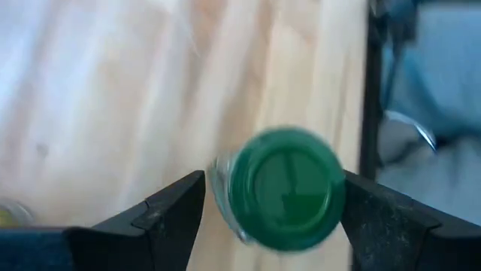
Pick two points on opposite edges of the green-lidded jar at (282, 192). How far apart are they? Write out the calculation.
Physical span ≈ 4.3 cm
Edge pixels: (254, 138), (311, 246)
Span in pixels = √((311 - 254)² + (246 - 138)²) = 122 px
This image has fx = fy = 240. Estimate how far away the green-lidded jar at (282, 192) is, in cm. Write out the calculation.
Depth = focal length · physical span / span in pixels = 240 · 4.3 / 122 = 8.5 cm
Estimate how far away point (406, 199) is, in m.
0.073
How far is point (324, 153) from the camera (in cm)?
9.0
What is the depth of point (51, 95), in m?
0.173
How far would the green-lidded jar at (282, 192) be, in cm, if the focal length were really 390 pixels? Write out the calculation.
Depth = focal length · physical span / span in pixels = 390 · 4.3 / 122 = 13.7 cm
